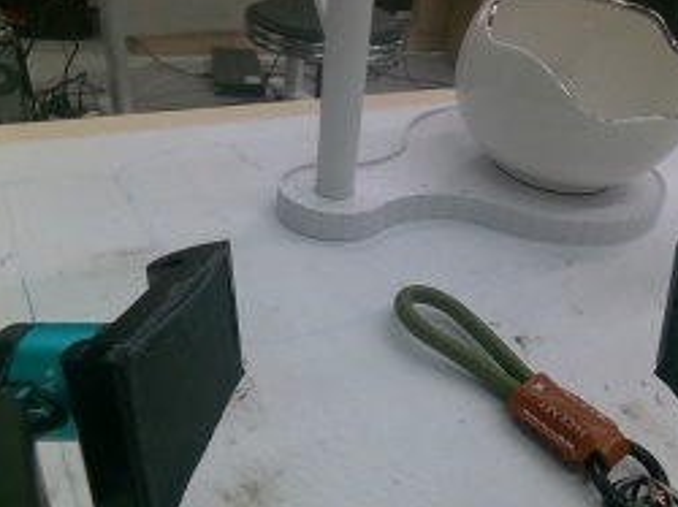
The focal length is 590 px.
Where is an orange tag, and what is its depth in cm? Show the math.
Position in the image: (551, 413)
Endpoints: (521, 385), (615, 462)
Size in pixels = sqrt((615 - 521)^2 + (462 - 385)^2) = 122 px
Physical size: about 3.9 cm
Depth = focal length * physical size / size in pixels = 590 * 3.9 / 122 = 18.9 cm
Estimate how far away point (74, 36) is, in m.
2.25
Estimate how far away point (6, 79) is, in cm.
133.7
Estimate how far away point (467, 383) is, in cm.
22.2
